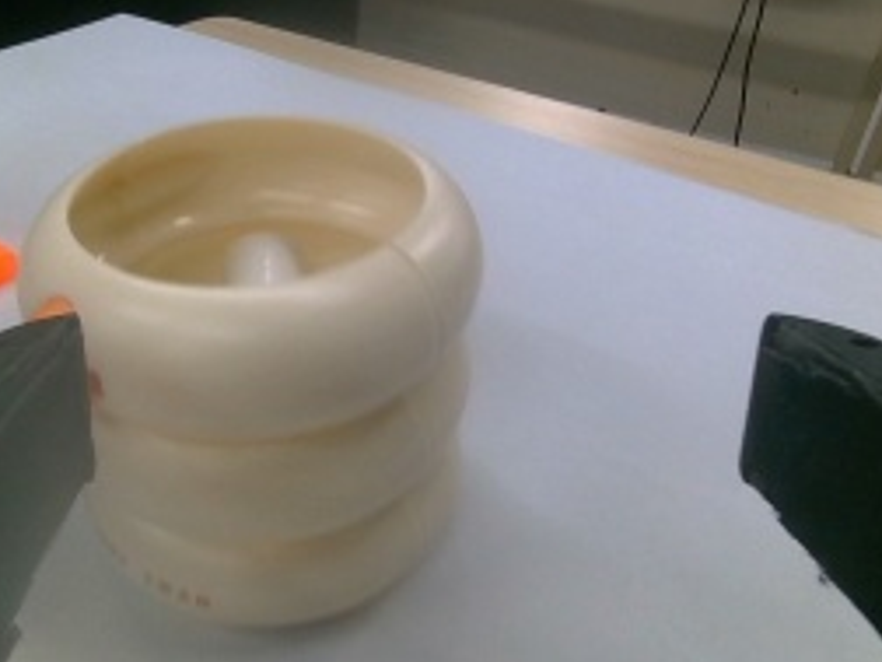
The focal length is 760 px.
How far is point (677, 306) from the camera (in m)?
0.29
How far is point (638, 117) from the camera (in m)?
1.40
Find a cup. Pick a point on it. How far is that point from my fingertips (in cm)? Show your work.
Where the fingertips would meet: at (408, 341), depth ≈ 11.2 cm
Cup: at (257, 366), depth ≈ 13.6 cm
Ahead = object depth − fingertip depth = 13.6 − 11.2 = 2.4 cm
Right of the fingertips ≈ -2.5 cm
Down from the fingertips ≈ 0.6 cm
Distance = √(ahead² + right² + down²) = √(2.4² + (-2.5)² + 0.6²) = 3.5 cm
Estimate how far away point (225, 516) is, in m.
0.16
